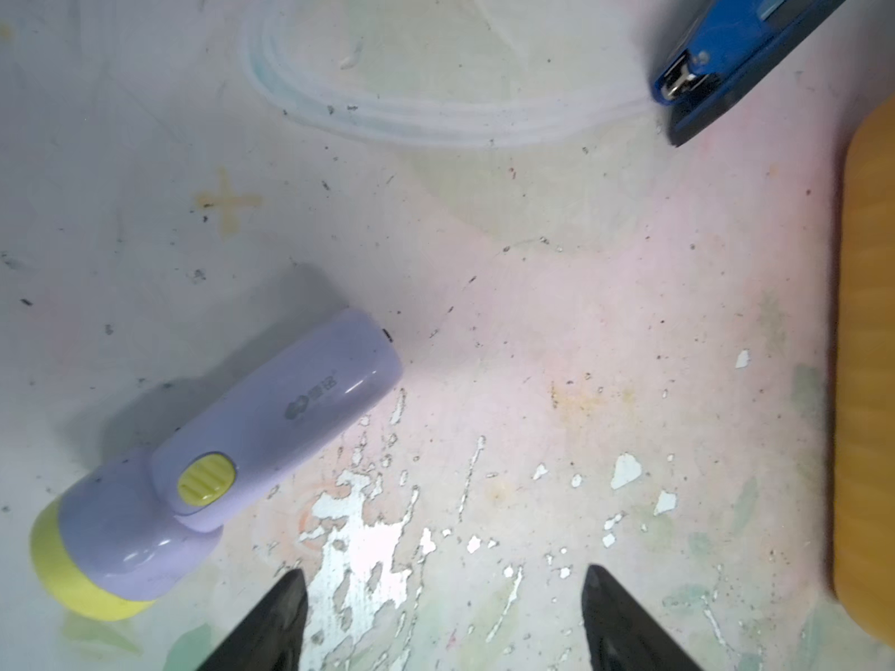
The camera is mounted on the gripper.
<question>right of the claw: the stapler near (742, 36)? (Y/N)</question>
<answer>Y</answer>
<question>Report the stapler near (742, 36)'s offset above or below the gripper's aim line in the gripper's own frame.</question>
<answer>up: 13.4 centimeters</answer>
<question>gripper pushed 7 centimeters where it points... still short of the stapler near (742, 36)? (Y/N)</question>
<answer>Y</answer>
